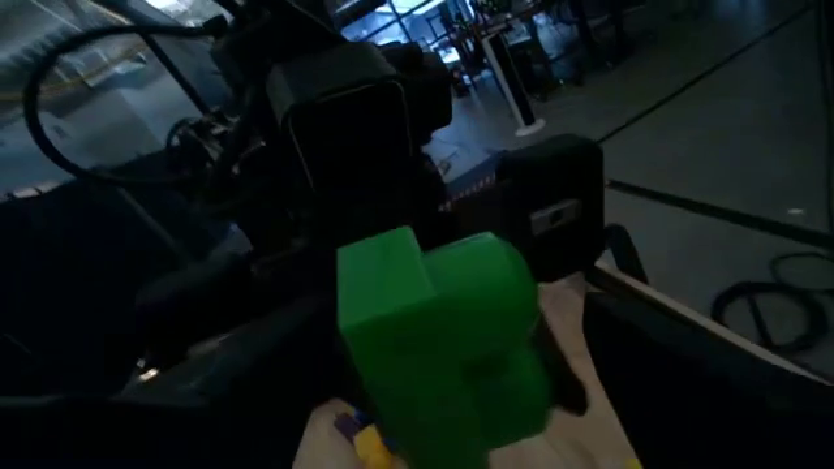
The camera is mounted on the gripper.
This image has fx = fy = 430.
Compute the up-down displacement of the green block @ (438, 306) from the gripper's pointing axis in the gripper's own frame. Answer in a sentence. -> In the eye-in-hand camera, the up/down gap between the gripper's aim and the green block @ (438, 306) is 15 mm up.
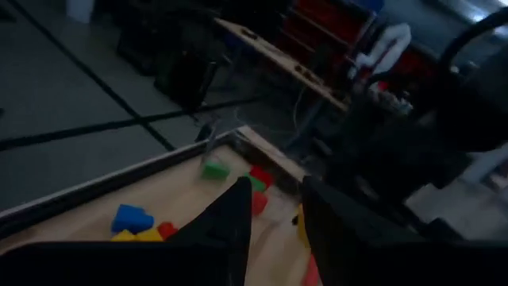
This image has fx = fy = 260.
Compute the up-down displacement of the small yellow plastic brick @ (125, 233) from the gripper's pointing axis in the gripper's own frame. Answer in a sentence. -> In the eye-in-hand camera, the up/down gap between the gripper's aim and the small yellow plastic brick @ (125, 233) is 208 mm down.
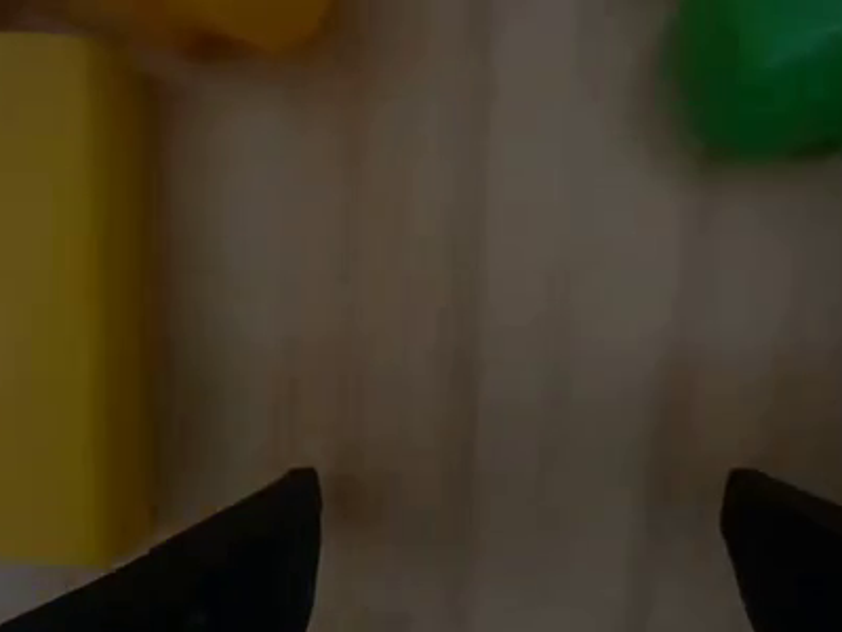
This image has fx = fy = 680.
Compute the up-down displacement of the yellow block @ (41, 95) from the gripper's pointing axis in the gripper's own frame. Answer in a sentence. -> In the eye-in-hand camera, the up/down gap between the gripper's aim and the yellow block @ (41, 95) is 61 mm up.
